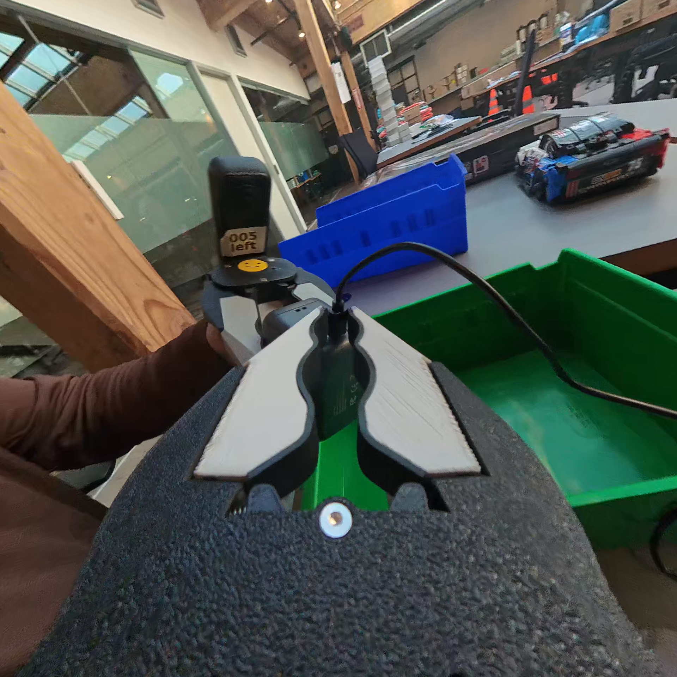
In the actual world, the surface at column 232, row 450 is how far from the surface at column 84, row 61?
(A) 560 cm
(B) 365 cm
B
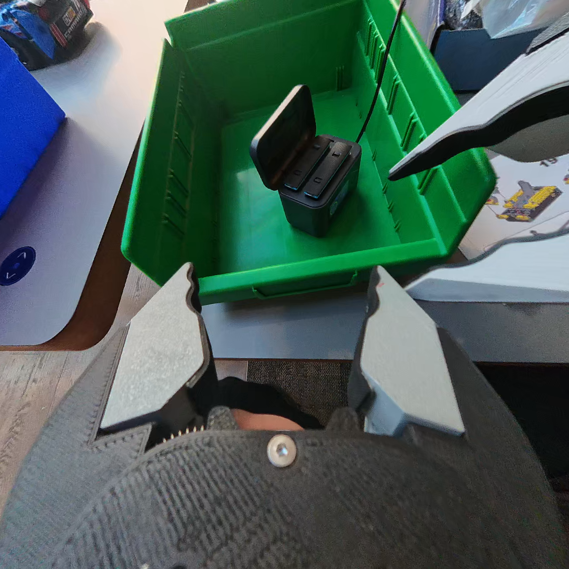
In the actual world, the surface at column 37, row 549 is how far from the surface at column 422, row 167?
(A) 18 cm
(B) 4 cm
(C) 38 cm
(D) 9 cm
A
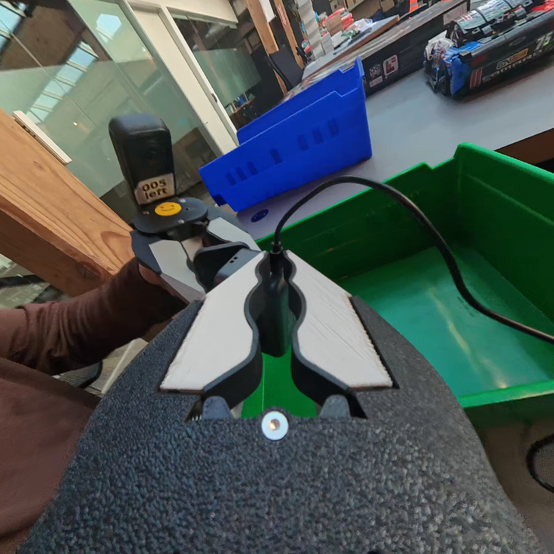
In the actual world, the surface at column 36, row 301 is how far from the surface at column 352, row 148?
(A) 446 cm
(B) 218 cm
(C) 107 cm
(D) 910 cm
A
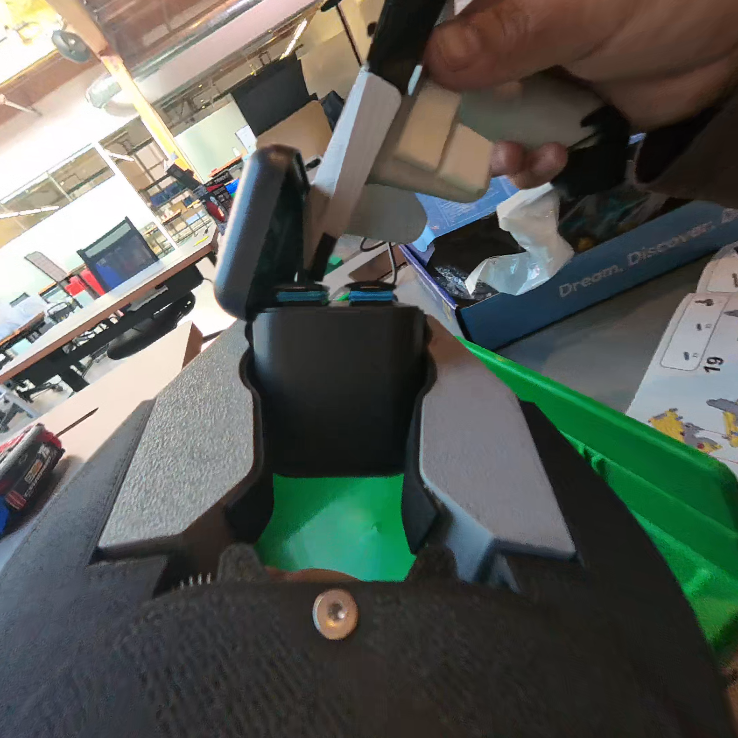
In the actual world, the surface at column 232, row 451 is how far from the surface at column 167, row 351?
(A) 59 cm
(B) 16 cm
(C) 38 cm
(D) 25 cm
A
